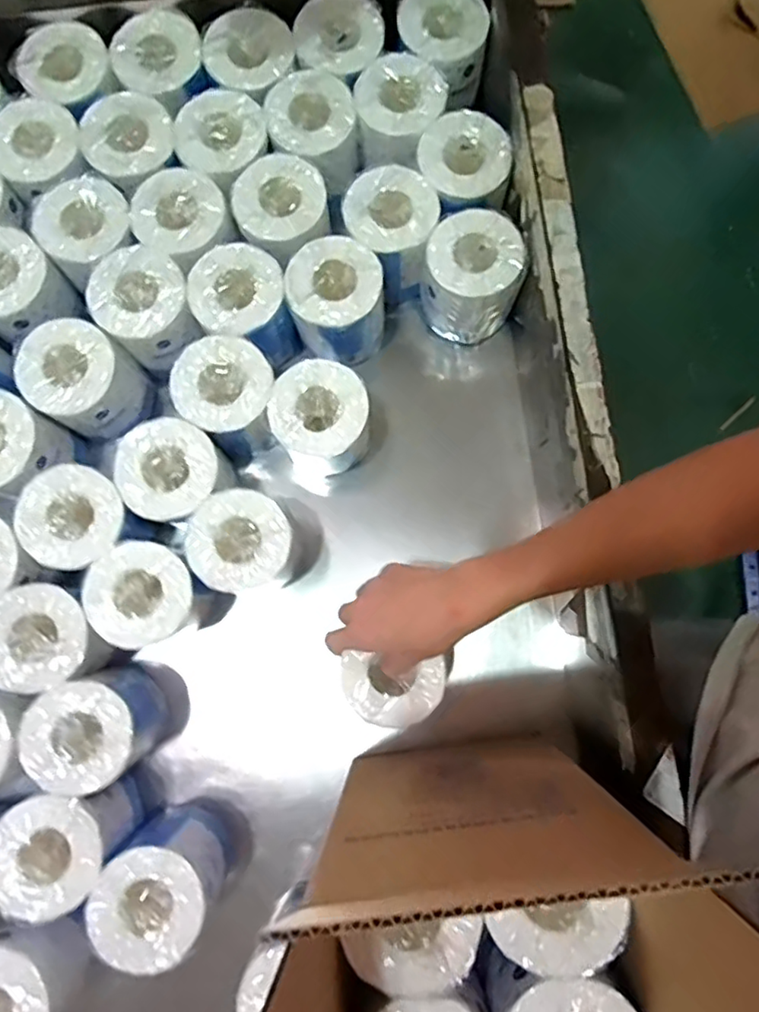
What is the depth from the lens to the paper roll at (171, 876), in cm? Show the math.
Edges: (209, 799), (120, 973)
Actual size parallel to the image plane ≈ 18.0 cm
Apparent size = √((209 − 120)² + (973 − 799)²) = 195 px
Focal length ≈ 610 px
Distance from the camera = focal length × actual size / apparent size = 610 × 18.0 / 195 = 56.3 cm
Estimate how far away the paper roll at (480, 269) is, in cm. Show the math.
Edges: (472, 209), (472, 346)
Actual size parallel to the image plane ≈ 14.9 cm
Apparent size = 346 − 209 = 137 px
Distance from the camera = focal length × actual size / apparent size = 610 × 14.9 / 137 = 66.3 cm
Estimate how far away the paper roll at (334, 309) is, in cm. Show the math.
Edges: (334, 235), (334, 361)
Actual size parallel to the image plane ≈ 13.6 cm
Apparent size = 361 − 235 = 126 px
Distance from the camera = focal length × actual size / apparent size = 610 × 13.6 / 126 = 65.8 cm
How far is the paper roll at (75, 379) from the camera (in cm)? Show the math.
Edges: (26, 336), (137, 424)
Actual size parallel to the image plane ≈ 14.9 cm
Apparent size = √((137 − 26)² + (424 − 336)²) = 142 px
Distance from the camera = focal length × actual size / apparent size = 610 × 14.9 / 142 = 64.0 cm
